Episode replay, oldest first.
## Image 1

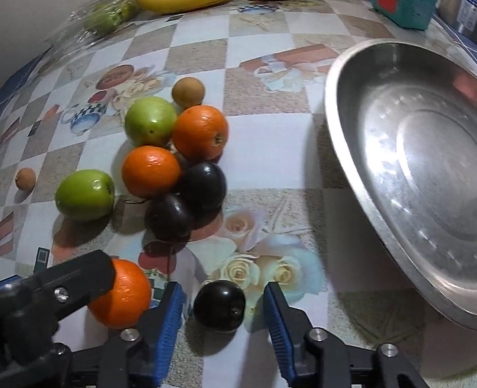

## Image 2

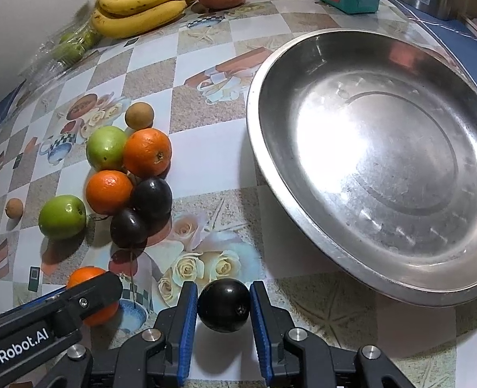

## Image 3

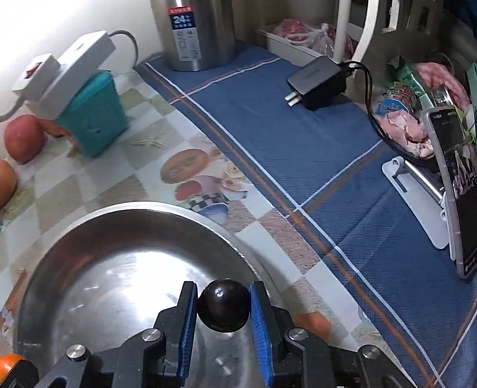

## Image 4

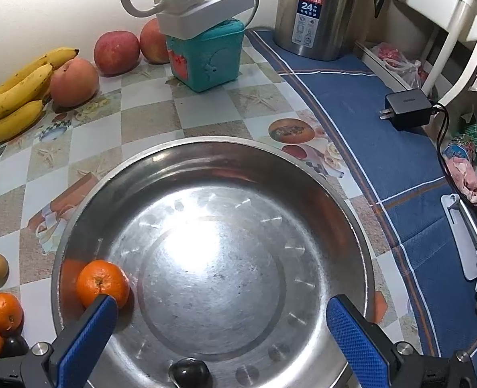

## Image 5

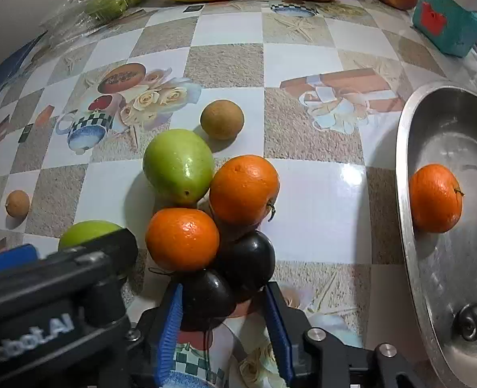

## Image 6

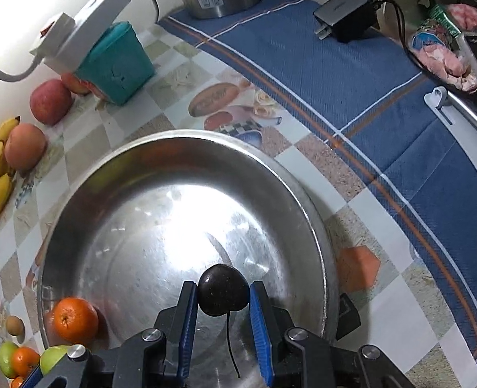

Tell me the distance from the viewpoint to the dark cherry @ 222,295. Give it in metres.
~0.113 m
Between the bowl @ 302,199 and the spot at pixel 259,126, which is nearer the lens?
the bowl @ 302,199
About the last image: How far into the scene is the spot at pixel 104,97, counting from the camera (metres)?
~0.261 m
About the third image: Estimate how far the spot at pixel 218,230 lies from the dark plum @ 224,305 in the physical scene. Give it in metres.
~0.073 m
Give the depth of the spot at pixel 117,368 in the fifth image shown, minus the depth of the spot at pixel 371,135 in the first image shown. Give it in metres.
-0.104 m
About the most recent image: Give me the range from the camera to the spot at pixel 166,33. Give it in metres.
~0.333 m
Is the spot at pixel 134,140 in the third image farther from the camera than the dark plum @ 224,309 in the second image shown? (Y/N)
Y
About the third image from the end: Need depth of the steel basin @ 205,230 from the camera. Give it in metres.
~0.200 m
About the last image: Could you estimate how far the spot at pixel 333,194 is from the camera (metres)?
~0.167 m
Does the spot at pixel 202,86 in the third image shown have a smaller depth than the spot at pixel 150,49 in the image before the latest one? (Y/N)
N
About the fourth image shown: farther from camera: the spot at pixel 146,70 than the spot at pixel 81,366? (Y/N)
Y
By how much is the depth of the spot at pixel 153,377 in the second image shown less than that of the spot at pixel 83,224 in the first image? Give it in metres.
0.107 m
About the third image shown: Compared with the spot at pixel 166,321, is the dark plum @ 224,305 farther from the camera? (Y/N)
Y
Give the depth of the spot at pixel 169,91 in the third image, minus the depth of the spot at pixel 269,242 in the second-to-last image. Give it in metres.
0.219 m
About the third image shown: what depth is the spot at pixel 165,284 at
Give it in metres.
~0.184 m
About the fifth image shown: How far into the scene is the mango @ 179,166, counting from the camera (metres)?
~0.112 m
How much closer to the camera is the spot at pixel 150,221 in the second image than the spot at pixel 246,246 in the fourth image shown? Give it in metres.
0.034 m
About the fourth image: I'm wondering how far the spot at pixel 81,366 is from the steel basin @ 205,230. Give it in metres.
~0.149 m
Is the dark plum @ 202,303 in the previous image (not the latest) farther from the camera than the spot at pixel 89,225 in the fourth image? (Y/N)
N
